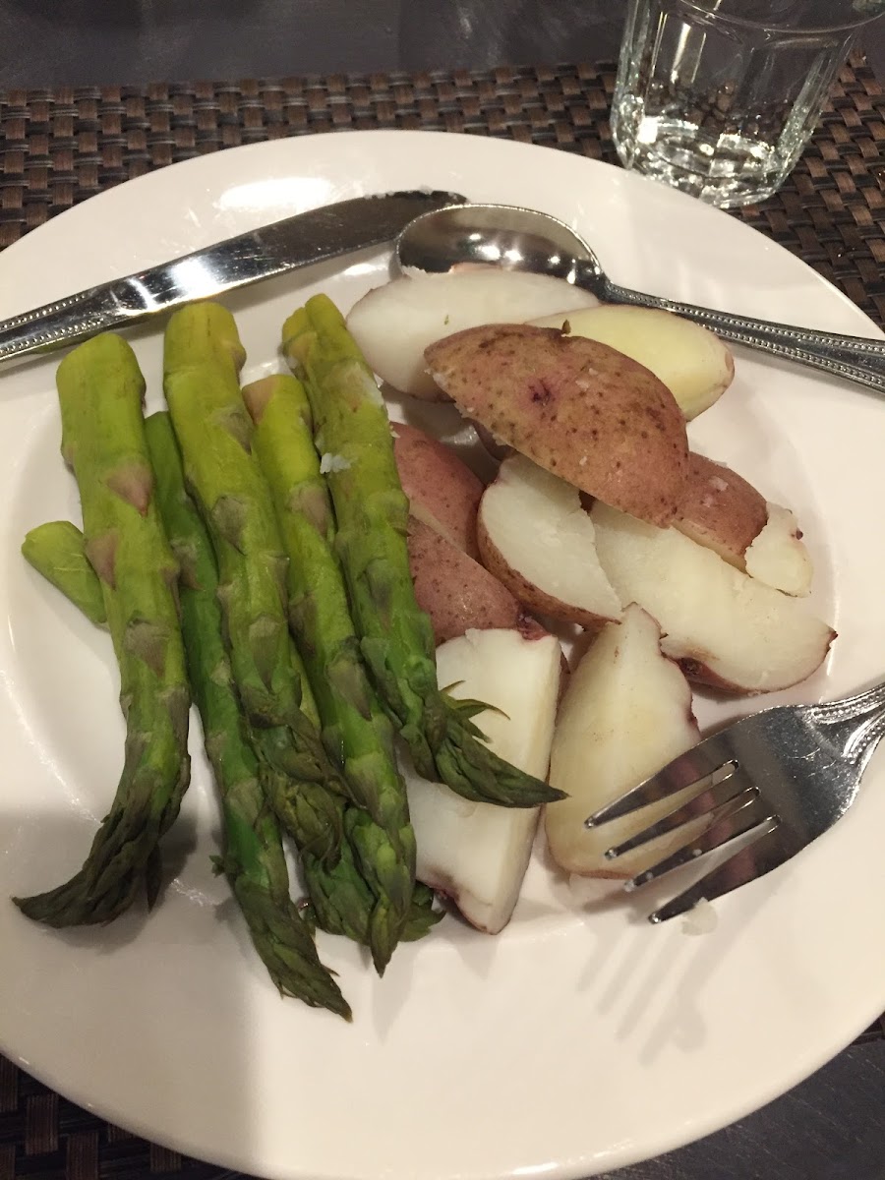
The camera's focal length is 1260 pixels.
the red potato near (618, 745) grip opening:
1.1 in
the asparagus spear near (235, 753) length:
5.1 in
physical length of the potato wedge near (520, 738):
2.5 in
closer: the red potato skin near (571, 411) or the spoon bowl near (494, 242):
The red potato skin
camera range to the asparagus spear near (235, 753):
10.8 in
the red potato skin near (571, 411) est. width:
1.2 in
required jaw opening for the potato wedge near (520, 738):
1.2 in
